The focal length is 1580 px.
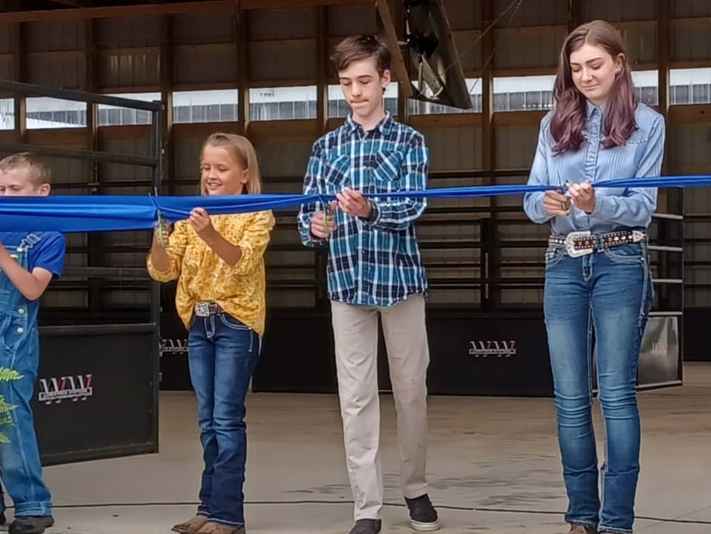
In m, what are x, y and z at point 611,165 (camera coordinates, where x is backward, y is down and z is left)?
(-4.34, -0.28, -0.70)

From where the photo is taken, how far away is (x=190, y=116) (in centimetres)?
2071

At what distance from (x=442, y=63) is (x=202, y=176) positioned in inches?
339

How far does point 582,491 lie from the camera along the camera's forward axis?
4.46 meters

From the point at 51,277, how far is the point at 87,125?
53.4 feet

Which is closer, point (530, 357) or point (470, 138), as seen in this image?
point (530, 357)

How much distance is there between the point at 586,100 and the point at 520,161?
49.3 feet

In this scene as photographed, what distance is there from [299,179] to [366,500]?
15.5 m

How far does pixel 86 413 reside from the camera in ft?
22.9

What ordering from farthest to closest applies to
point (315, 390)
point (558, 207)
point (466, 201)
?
point (466, 201) → point (315, 390) → point (558, 207)

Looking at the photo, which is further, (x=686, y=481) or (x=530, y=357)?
(x=530, y=357)

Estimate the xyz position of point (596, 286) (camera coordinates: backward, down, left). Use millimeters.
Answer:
(-4309, 53, -654)

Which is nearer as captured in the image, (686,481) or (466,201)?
(686,481)

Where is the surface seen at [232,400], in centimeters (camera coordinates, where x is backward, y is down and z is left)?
(-477, 40, 37)

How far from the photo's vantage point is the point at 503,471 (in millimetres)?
7079

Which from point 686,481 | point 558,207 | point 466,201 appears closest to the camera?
point 558,207

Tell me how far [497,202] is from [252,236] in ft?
47.7

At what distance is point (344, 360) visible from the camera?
4.69m

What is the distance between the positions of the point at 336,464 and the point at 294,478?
2.08 feet

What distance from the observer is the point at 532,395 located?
12.6 metres

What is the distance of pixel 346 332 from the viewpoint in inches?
185

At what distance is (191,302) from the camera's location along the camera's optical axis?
484 centimetres

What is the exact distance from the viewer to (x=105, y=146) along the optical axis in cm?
2097
